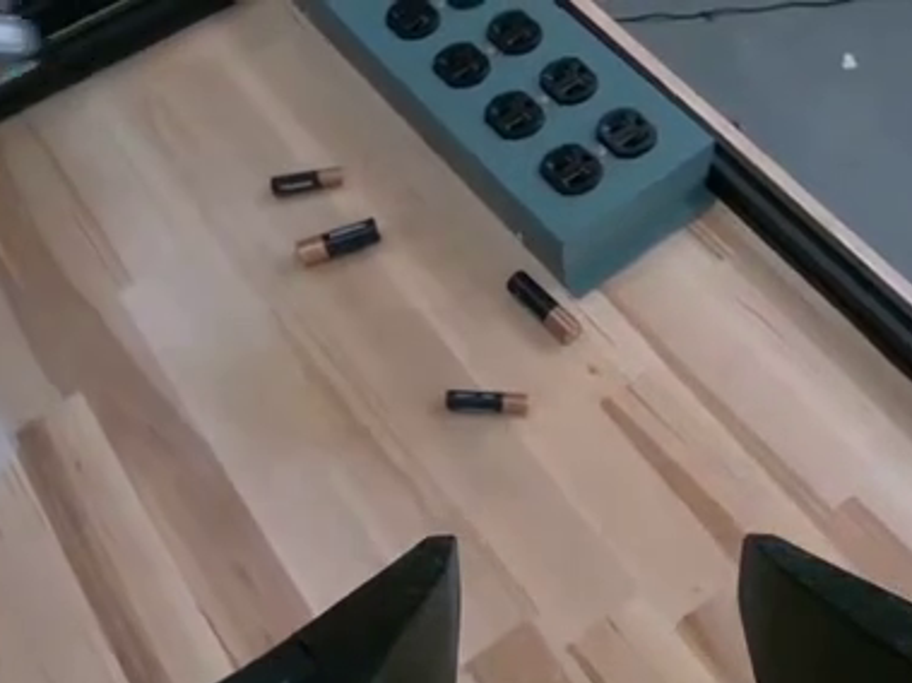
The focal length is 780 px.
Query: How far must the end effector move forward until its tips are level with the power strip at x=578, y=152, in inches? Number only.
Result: 14.2
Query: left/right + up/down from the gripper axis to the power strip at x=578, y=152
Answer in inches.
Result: 0.4 to the right, 2.0 up
